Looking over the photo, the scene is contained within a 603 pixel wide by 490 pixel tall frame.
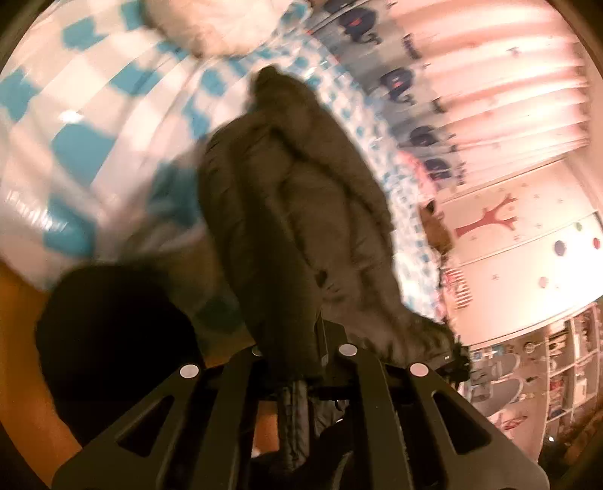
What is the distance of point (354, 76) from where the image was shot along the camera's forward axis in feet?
3.23

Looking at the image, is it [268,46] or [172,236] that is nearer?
[172,236]

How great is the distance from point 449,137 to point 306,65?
1.14 metres

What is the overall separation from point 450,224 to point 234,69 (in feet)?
6.32

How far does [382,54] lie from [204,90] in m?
1.13

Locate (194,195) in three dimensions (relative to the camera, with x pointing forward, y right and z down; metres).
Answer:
(0.199, -0.098, -0.047)

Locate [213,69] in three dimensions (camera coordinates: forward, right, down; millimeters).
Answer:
(254, -126, -260)

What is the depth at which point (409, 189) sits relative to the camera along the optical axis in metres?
1.31

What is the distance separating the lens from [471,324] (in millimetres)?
1282

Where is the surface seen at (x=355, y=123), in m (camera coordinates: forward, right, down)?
(0.859, 0.236, -0.511)

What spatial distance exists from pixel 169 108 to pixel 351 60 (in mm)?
1163

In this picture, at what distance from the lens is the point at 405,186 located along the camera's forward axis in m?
1.26

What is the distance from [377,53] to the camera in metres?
0.83

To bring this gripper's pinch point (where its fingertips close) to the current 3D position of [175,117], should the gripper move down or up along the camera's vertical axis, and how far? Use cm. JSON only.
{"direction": "up", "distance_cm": 16.1}

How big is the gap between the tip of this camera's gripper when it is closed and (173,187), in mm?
149

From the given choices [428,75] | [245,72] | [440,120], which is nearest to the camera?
[245,72]

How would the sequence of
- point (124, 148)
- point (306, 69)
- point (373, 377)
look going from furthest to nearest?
point (306, 69) → point (124, 148) → point (373, 377)

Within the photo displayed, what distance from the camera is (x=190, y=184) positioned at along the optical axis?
0.640 ft

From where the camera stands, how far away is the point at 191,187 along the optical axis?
19.6cm

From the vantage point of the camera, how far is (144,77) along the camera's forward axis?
15.1 cm

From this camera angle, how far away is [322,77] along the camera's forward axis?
687 millimetres

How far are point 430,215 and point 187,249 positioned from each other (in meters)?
1.70

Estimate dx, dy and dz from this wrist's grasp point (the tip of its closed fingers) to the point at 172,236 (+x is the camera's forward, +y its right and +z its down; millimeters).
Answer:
(50, -110, -43)

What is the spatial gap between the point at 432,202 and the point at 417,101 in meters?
0.81

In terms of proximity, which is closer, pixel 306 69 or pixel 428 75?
pixel 306 69

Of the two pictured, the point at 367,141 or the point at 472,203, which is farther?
the point at 472,203

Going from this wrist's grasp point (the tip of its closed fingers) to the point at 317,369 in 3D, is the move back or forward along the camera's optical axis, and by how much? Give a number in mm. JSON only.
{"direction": "back", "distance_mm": 60}
